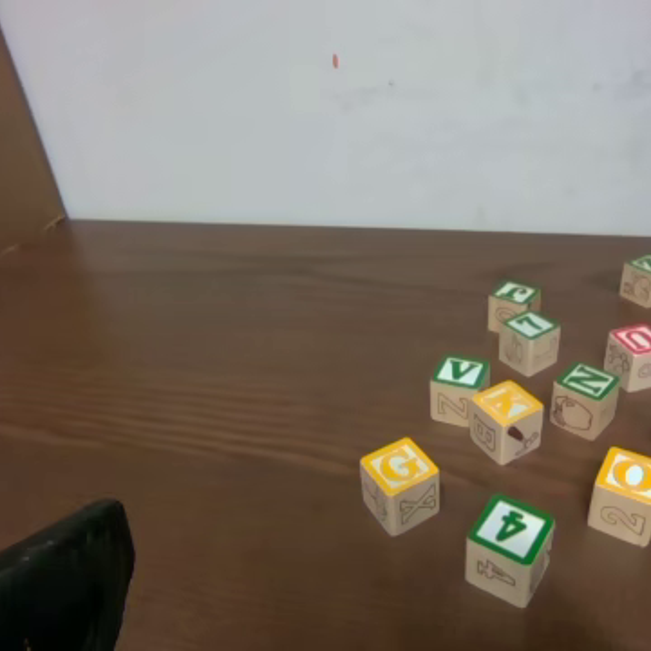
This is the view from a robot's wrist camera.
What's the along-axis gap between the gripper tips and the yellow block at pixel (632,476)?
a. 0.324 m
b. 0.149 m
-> b
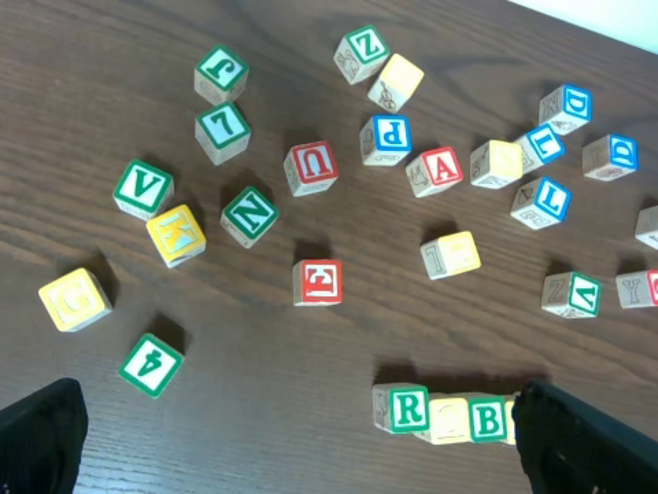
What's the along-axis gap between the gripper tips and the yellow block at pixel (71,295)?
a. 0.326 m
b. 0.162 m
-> b
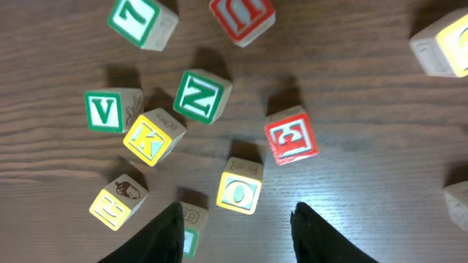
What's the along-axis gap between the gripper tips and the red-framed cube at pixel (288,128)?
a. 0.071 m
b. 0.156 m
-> a
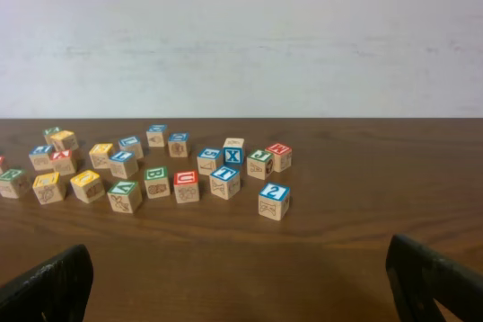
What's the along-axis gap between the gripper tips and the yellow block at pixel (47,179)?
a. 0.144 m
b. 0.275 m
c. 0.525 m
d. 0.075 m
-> b
